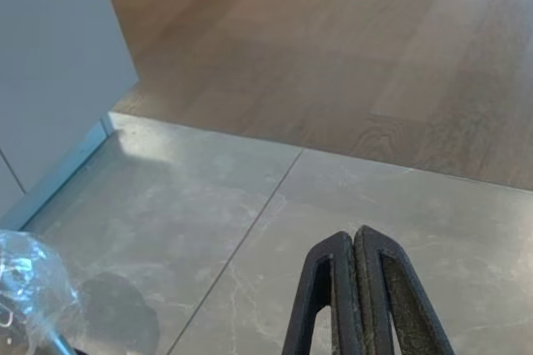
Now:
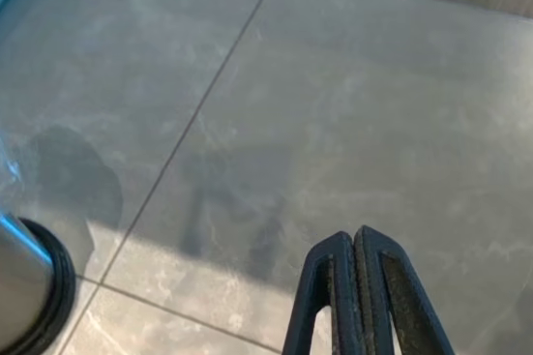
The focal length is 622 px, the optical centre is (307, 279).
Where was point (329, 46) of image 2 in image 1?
[344, 209]
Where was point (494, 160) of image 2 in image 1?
[490, 300]
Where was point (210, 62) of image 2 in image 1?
[242, 221]
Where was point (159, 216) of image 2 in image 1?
[191, 347]
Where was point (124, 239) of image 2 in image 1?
out of view
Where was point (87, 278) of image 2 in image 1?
out of view
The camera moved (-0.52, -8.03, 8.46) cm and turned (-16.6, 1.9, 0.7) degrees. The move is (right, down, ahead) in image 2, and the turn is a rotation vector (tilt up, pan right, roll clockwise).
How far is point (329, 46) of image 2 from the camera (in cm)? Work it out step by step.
Same point in image 1: (344, 209)
Lens distortion: small
Without the rotation = (344, 209) rotated by (16.6, -1.9, -0.7) degrees = (323, 15)
Parallax in y = 15 - 46 = -31 px
Pixels from centre = 15 - 279 = -264 px
Depth = (focal length * move down - pixels from centre * move ahead) / parallax = (622 * (-8.03) - (-264) * 8.46) / (-31) = (-4994.66 - (-2233.44)) / (-31) = -2761.22 / (-31) = 89.1 cm
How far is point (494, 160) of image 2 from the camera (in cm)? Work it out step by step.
Same point in image 1: (490, 300)
Lens distortion: small
Without the rotation = (490, 300) rotated by (16.6, -1.9, -0.7) degrees = (472, 115)
Parallax in y = 115 - 160 = -45 px
Pixels from centre = 115 - 279 = -164 px
Depth = (focal length * move down - pixels from centre * move ahead) / parallax = (622 * (-8.03) - (-164) * 8.46) / (-45) = (-4994.66 - (-1387.44)) / (-45) = -3607.22 / (-45) = 80.2 cm
